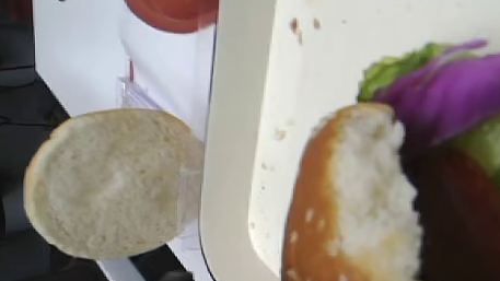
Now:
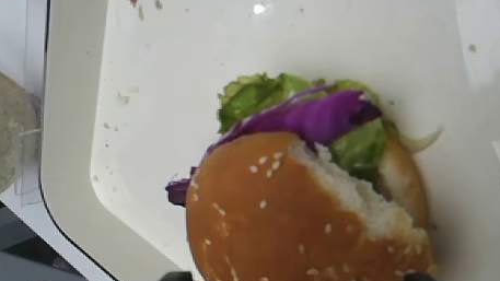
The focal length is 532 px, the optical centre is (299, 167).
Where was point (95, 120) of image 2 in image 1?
[255, 162]
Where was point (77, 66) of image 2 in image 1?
[239, 101]
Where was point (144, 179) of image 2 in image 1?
hidden
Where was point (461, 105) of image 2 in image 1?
out of view
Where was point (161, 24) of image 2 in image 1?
[318, 44]
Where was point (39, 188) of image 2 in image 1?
[198, 235]
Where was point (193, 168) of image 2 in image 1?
hidden
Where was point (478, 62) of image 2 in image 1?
out of view
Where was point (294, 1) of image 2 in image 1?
out of view
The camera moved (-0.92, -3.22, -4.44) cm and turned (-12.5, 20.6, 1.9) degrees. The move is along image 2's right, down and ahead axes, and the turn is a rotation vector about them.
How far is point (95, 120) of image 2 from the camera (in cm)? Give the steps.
In image 1: (255, 162)
Lens distortion: small
Corrected for the turn = (255, 162) rotated by (12.5, -20.6, -1.9) degrees = (40, 41)
Disparity in y = 41 - 120 = -79 px
Pixels from centre = 41 - 167 = -126 px
Depth = (focal length * move down - pixels from centre * move ahead) / disparity = (532 * (-3.22) - (-126) * (-4.44)) / (-79) = (-1713.04 - 559.44) / (-79) = -2272.48 / (-79) = 28.8 cm
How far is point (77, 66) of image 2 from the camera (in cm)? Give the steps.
In image 1: (239, 101)
Lens distortion: small
Corrected for the turn = (239, 101) rotated by (12.5, -20.6, -1.9) degrees = (12, -33)
Disparity in y = -33 - 66 = -99 px
Pixels from centre = -33 - 167 = -200 px
Depth = (focal length * move down - pixels from centre * move ahead) / disparity = (532 * (-3.22) - (-200) * (-4.44)) / (-99) = (-1713.04 - 888) / (-99) = -2601.04 / (-99) = 26.3 cm
